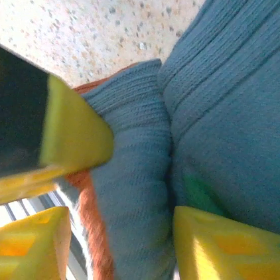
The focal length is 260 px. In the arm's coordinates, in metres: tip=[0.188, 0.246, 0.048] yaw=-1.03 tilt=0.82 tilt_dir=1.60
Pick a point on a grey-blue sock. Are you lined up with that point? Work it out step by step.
Grey-blue sock: at (236, 95)
Where the gripper would land, going straight down: (121, 219)
Error right in the image ≈ 0.026 m
Error up in the image ≈ 0.044 m
Image right, in the arm's axes = (cos(yaw), sin(yaw)) = (cos(-1.03), sin(-1.03)) = (0.515, -0.857)
Image up, in the arm's axes = (-sin(yaw), cos(yaw)) = (0.857, 0.515)
Move = error right × image right + error up × image up = 0.026 × (0.515, -0.857) + 0.044 × (0.857, 0.515) = (0.051, 0.000) m
New position = tip + move = (0.188, 0.246) + (0.051, 0.000) = (0.239, 0.246) m
Distance to move = √(0.051² + 0.000²) = 0.051 m
Lined up (within 0.02 m)? 0.051 ≥ 0.02, so no
